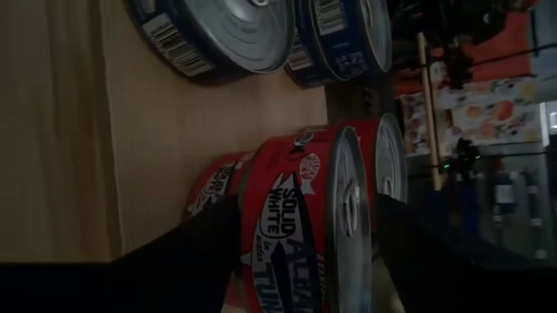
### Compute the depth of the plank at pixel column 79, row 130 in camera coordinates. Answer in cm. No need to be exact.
11

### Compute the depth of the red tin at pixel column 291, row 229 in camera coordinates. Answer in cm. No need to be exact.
10

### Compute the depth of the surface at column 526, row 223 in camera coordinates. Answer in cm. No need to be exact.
324

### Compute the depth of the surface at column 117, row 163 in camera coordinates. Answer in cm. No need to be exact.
11

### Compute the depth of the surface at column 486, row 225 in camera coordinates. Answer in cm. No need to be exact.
344

